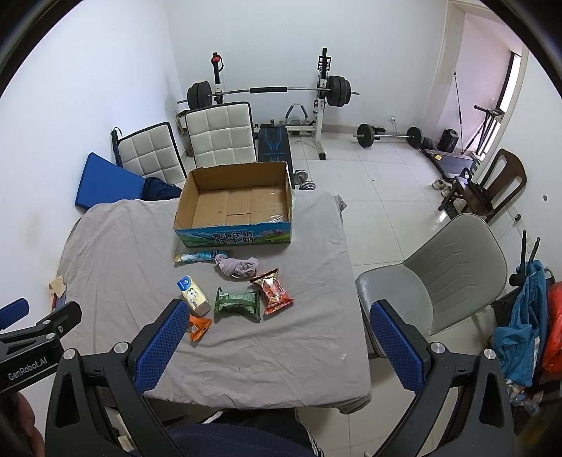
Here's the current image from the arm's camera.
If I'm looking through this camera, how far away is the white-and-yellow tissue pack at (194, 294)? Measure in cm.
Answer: 50.4
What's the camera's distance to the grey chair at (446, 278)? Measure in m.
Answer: 0.651
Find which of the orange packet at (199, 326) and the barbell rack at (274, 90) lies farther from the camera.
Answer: barbell rack
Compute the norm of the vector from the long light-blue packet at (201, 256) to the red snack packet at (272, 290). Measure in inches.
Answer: 8.9
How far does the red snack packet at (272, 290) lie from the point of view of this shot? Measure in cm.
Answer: 54.2
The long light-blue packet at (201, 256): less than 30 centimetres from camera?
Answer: No
